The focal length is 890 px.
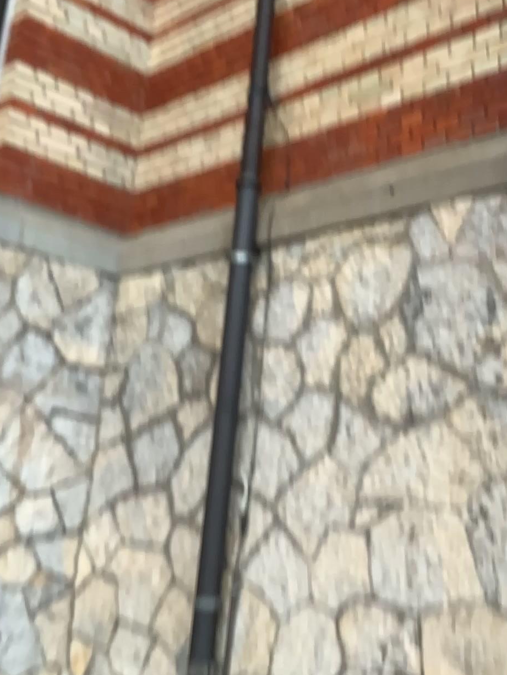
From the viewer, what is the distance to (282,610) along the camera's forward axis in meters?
3.77

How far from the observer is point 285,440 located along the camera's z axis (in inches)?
157

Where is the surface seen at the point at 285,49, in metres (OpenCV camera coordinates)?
(0.17, -1.53, 4.63)

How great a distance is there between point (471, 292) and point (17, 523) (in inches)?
106

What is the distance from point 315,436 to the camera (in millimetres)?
3862

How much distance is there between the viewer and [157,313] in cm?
492

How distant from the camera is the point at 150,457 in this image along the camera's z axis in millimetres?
4753

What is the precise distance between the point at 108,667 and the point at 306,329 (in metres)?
1.94

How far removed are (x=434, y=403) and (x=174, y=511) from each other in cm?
166

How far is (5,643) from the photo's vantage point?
15.0 feet

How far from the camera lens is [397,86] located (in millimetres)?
4047

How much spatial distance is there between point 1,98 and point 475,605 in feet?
12.0

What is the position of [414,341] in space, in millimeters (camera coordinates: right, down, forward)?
(653, 18, 3584)

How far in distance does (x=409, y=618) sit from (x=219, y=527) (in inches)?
44.1

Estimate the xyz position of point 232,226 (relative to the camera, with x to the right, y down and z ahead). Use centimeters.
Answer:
(-11, -57, 458)

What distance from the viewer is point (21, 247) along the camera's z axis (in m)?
4.81

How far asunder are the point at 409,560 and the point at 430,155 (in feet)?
5.52

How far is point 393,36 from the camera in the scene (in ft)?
13.5
